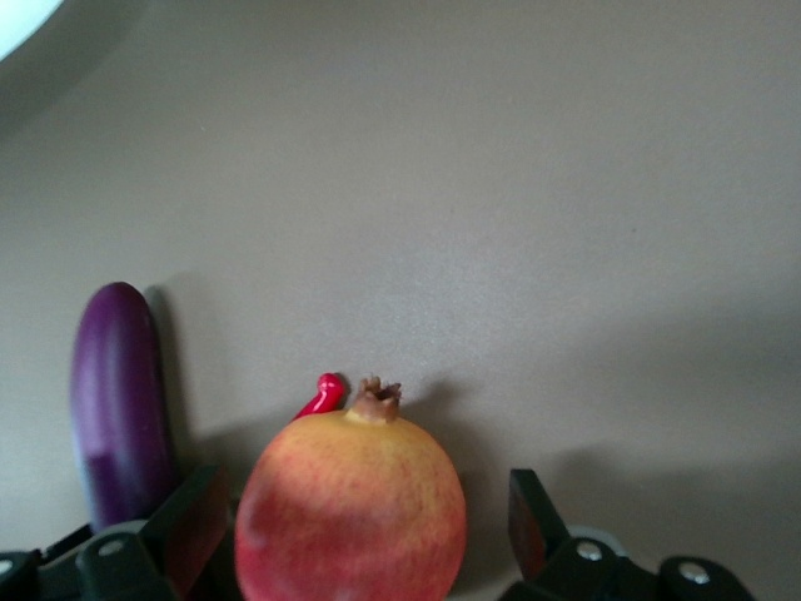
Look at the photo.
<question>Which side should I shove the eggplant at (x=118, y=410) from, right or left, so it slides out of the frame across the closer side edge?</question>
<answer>Right.</answer>
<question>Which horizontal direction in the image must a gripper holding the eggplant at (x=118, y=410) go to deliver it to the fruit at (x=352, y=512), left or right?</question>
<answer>Right.</answer>
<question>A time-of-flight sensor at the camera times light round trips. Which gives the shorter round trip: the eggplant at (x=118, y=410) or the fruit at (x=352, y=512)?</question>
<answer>The fruit.</answer>
